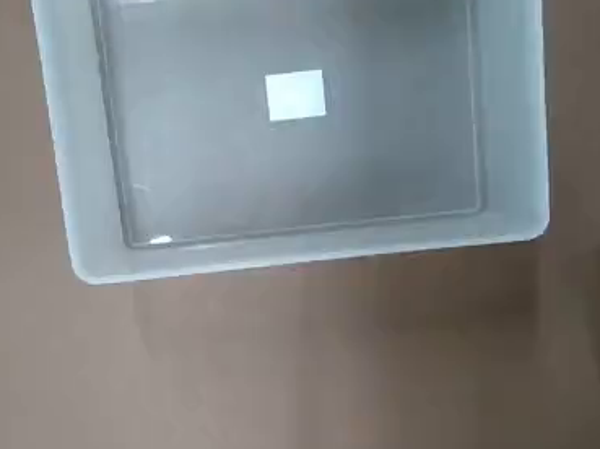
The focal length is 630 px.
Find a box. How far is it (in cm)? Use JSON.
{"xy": [286, 90], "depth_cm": 50.9}
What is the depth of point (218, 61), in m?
0.506
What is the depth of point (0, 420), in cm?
55.6
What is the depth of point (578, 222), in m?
0.520
